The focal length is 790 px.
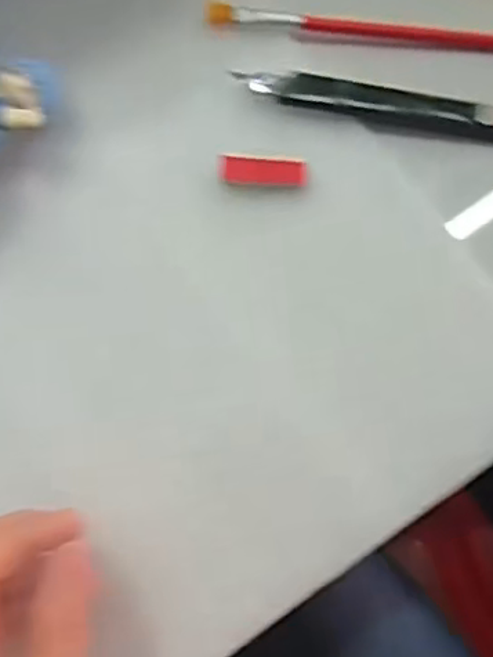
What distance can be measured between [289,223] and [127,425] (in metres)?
0.110

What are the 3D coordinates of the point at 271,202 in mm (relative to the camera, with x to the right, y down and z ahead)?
(11, -55, 345)

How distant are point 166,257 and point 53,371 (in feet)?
0.221

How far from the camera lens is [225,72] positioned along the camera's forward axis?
1.168ft

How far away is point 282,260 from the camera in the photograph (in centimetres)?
33.8

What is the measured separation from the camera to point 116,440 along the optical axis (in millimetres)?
318

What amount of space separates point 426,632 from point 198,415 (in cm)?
22.6

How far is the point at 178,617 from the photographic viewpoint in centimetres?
29.6

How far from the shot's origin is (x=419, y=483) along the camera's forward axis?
11.98 inches

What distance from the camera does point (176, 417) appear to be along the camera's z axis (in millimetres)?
321

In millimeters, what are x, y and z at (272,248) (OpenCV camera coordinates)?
(11, -35, 340)

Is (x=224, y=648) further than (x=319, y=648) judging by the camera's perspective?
No

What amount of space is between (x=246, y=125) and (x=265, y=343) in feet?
0.326

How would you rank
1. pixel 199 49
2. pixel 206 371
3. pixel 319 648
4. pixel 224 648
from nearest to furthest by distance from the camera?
pixel 224 648 → pixel 206 371 → pixel 199 49 → pixel 319 648

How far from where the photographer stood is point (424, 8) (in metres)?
0.388

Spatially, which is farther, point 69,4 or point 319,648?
point 319,648

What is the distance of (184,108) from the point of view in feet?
1.155

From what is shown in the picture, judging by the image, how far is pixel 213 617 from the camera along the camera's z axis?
296 millimetres

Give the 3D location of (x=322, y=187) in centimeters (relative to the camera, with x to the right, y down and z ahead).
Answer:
(3.3, -6.1, 34.4)

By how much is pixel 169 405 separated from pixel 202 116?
0.130m

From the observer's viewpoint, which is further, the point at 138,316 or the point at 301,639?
the point at 301,639

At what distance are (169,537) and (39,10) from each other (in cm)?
24.1

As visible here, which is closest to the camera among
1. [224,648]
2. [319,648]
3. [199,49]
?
[224,648]
